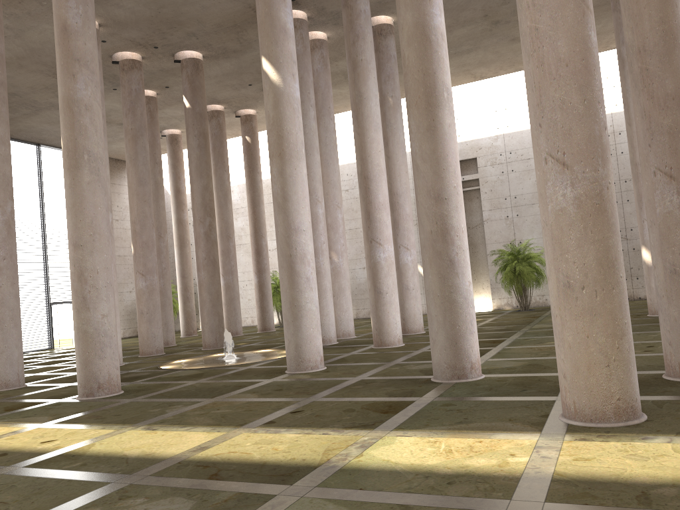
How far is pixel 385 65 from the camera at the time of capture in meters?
19.5

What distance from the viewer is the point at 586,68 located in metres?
6.29

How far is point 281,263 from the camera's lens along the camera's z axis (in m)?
12.5

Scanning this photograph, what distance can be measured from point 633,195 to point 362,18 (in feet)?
51.5

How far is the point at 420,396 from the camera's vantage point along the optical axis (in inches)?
338

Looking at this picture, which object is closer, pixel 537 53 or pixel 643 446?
pixel 643 446

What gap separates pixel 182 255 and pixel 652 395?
25.3 meters

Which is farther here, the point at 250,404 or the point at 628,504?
the point at 250,404

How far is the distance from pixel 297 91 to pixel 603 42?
53.9 feet

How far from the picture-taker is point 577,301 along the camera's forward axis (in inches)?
245

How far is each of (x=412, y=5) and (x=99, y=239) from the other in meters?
7.32

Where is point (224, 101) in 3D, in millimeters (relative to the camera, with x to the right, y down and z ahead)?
(-5187, -6882, 26361)

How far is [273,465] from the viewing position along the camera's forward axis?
5776 mm

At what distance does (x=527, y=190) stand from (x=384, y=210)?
1379cm

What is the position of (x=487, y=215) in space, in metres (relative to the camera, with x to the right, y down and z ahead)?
(7.04, -1.88, 28.05)

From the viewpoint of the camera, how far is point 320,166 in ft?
61.1

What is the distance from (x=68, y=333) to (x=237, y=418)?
36.2 metres

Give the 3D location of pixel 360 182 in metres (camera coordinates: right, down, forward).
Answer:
(0.57, -1.98, 16.04)

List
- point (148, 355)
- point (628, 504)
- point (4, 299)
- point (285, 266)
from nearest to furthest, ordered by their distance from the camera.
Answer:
1. point (628, 504)
2. point (285, 266)
3. point (4, 299)
4. point (148, 355)

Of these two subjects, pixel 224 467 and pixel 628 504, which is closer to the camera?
pixel 628 504

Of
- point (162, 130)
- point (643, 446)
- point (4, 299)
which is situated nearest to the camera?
point (643, 446)

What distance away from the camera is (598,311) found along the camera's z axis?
6132 millimetres

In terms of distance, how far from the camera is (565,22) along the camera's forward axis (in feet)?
20.7
